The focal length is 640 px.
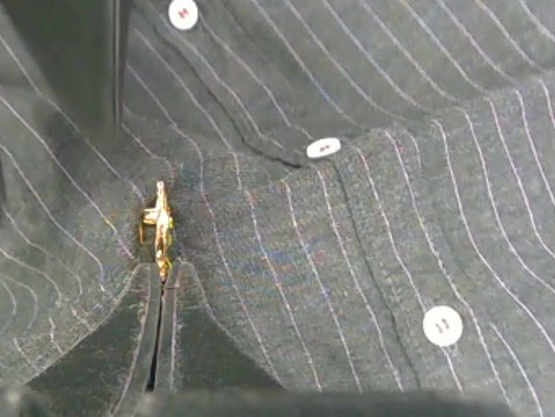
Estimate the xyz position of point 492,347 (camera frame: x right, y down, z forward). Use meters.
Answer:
(0.073, 0.048, 0.232)

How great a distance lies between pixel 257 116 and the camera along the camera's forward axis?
9.80 inches

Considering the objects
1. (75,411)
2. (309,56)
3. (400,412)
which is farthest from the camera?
(309,56)

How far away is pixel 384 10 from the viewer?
0.254 meters

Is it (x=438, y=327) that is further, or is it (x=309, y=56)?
(x=309, y=56)

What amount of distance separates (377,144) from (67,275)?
0.128 meters

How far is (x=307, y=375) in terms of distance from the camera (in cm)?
22.6

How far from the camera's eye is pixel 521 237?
24.3 centimetres

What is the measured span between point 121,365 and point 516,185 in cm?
19.6

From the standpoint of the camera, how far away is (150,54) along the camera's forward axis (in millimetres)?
250

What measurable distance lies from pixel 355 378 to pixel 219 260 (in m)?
0.062

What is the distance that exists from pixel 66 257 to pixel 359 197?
114 mm

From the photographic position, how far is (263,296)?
8.98 inches

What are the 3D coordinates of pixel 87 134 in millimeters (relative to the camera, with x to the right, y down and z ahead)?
(-58, -23, 191)

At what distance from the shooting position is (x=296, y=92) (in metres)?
0.250

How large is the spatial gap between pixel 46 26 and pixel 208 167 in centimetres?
8.9

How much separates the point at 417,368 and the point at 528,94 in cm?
11.0

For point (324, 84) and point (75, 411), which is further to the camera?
point (324, 84)

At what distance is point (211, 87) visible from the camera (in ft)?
0.816

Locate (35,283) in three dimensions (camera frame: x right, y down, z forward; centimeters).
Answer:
(-9.5, 3.0, 24.3)

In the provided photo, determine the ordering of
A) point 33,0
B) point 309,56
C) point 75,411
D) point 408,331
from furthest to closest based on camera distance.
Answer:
point 309,56
point 408,331
point 33,0
point 75,411

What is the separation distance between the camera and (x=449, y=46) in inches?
10.00

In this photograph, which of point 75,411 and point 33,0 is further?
point 33,0
